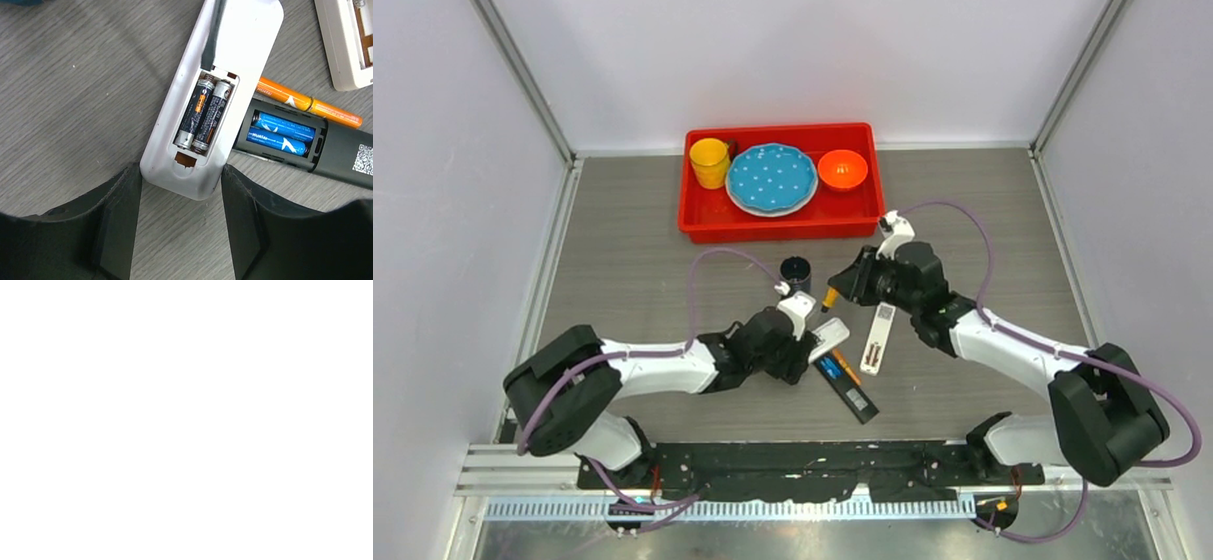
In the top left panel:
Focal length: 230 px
After a 80 mm push forward along its pointing axis, is the end effector still shy of the white remote control near <244, 41>? (yes/no)
No.
The gripper must shift which way to line up with the black remote control near <343, 154>, left or right?
Right.
Which way should I jog the tool to line it up with the white remote control near <244, 41>, left or right?
Right.
